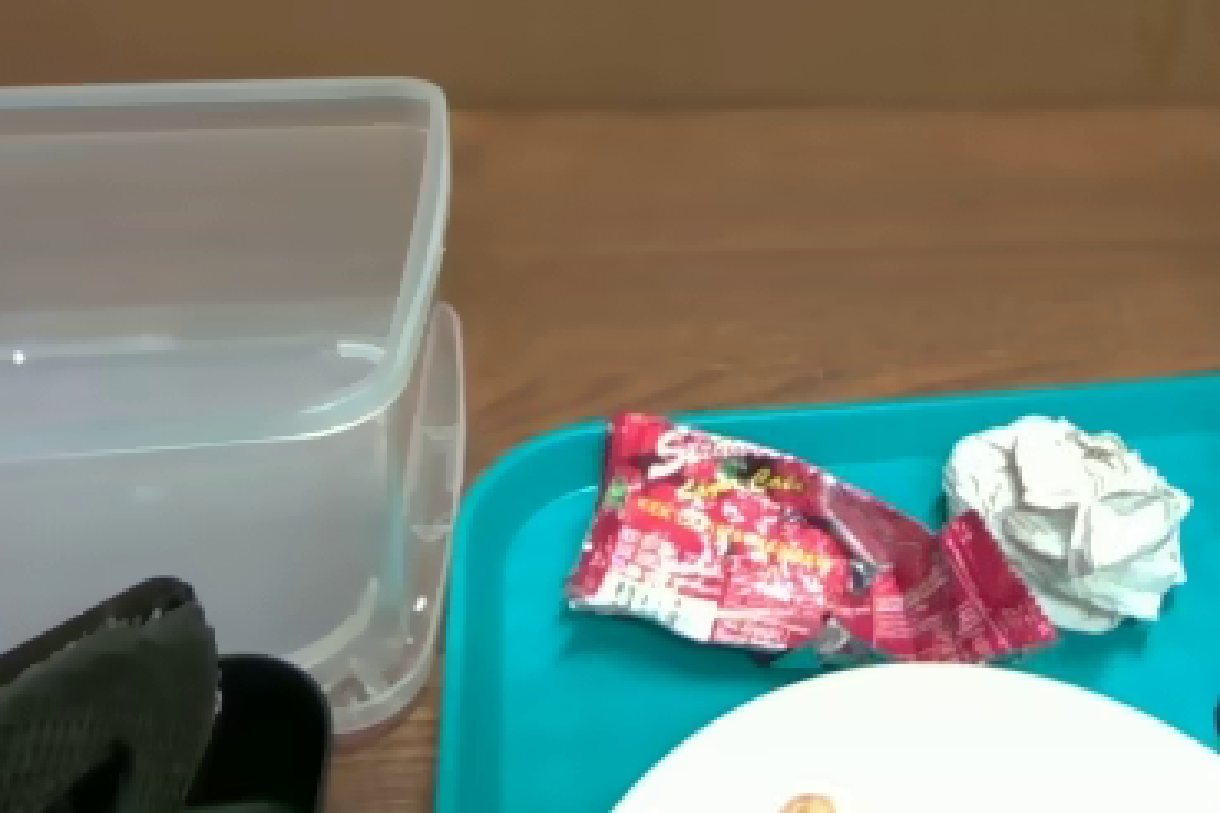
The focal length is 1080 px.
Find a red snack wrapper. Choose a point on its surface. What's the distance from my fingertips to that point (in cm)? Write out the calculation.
Where the fingertips would meet: pixel (710, 641), depth ≈ 9.5 cm
Red snack wrapper: pixel (752, 553), depth ≈ 30.3 cm
Ahead = object depth - fingertip depth = 30.3 - 9.5 = 20.8 cm
Right of the fingertips ≈ 1.0 cm
Down from the fingertips ≈ 4.9 cm
Total distance = √(ahead² + right² + down²) = √(20.8² + 1.0² + 4.9²) = 21.4 cm
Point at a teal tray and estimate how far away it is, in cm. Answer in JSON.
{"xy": [580, 692], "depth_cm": 28.2}
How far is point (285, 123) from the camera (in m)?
0.361
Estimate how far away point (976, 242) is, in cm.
50.0
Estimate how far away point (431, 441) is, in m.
0.357
